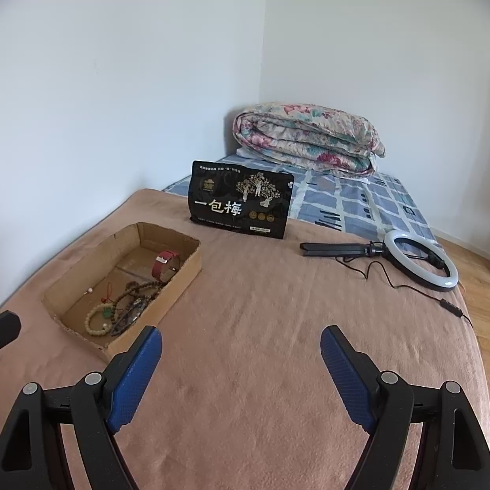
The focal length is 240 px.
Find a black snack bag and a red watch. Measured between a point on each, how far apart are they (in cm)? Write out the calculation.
Black snack bag: at (231, 197), depth ≈ 54.1 cm
Red watch: at (166, 266), depth ≈ 38.8 cm
Difference in the image plane ≈ 18.7 cm
Depth difference = 54.1 - 38.8 = 15.3 cm
Total distance = √(difference in the image plane² + depth difference²) = √(18.7² + 15.3²) = 24.2 cm
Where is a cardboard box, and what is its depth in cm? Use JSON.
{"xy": [126, 256], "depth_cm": 46.6}
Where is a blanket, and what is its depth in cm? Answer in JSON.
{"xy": [308, 136], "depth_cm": 101.5}
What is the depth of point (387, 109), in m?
1.098
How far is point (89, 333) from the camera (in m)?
0.311
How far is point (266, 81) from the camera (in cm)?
126.9
